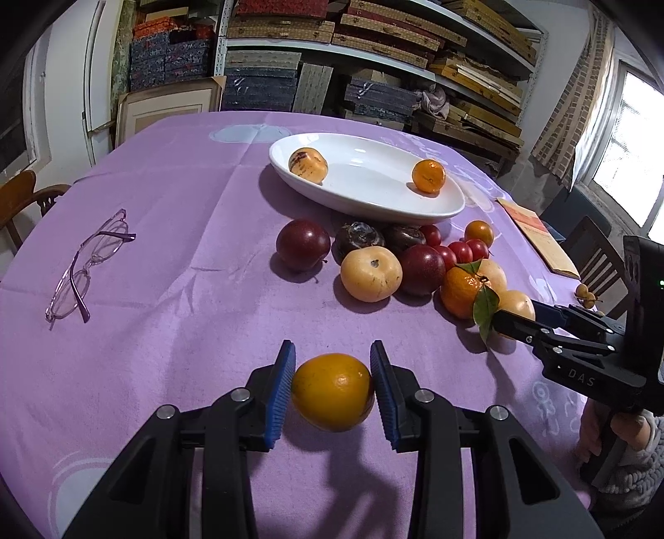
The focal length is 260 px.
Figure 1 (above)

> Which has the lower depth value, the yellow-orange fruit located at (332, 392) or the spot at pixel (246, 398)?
The spot at pixel (246, 398).
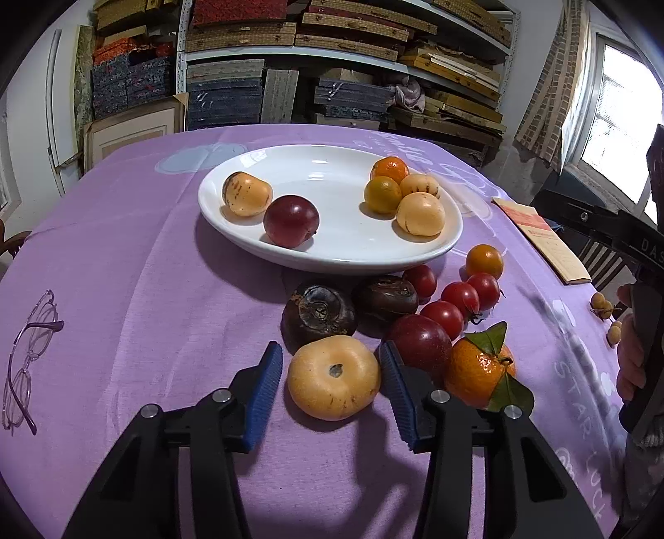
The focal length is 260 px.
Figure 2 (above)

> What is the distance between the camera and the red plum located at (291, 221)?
0.175 m.
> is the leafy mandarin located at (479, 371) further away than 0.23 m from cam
No.
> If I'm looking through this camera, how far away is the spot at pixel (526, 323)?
0.191 m.
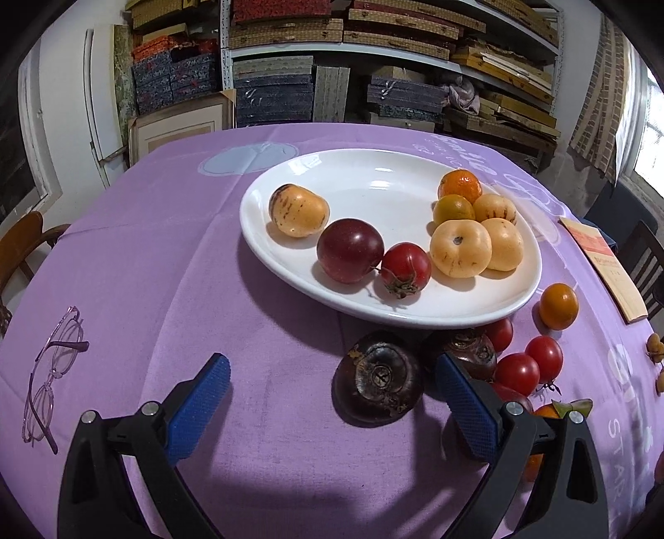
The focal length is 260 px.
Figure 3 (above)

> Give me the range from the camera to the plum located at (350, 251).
0.145 m.
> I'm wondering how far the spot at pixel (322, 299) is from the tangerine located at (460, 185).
0.178 m.
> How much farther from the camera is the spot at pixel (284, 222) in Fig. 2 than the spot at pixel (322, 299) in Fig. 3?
0.052 m.
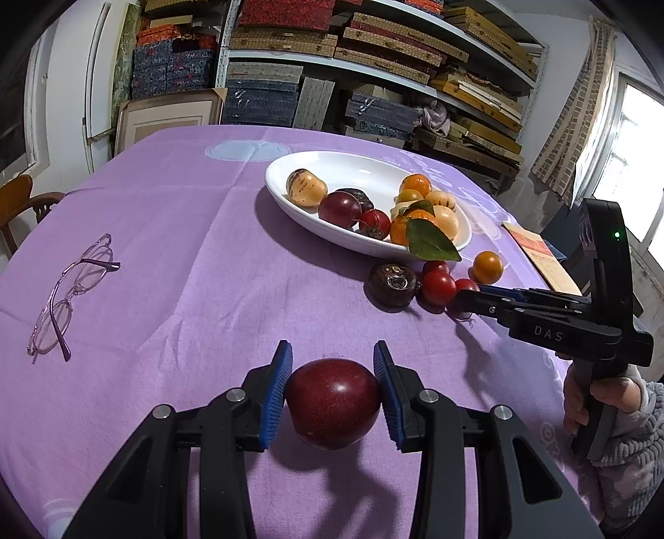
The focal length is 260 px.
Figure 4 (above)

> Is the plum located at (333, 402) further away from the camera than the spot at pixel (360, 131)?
No.
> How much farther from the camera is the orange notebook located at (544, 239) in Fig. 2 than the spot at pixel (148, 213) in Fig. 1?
0.114 m.
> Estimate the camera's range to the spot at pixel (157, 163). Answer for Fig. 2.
0.337 m.
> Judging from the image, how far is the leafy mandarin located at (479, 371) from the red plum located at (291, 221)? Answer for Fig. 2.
0.153 m.
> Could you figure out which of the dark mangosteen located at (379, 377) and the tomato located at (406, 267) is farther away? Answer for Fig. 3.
The tomato.
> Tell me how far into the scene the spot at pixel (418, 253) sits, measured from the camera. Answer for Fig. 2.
0.208 m.
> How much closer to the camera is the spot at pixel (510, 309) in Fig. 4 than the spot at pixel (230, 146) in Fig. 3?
0.262 m.
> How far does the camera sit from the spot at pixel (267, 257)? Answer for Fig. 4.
0.216 m.
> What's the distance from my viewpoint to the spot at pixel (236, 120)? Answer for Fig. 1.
0.499 m.
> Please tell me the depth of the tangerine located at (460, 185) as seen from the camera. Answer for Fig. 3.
0.205 m.
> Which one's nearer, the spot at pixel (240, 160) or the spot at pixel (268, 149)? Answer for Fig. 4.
The spot at pixel (240, 160).
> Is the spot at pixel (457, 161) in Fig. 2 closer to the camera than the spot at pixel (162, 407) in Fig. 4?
No.
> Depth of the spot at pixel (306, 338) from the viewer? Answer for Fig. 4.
0.169 m.
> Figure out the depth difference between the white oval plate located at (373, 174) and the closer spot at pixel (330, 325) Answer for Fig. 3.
0.123 m.
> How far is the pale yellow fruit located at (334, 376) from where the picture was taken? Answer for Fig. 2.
0.111 m.
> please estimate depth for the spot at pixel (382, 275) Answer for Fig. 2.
0.166 m.
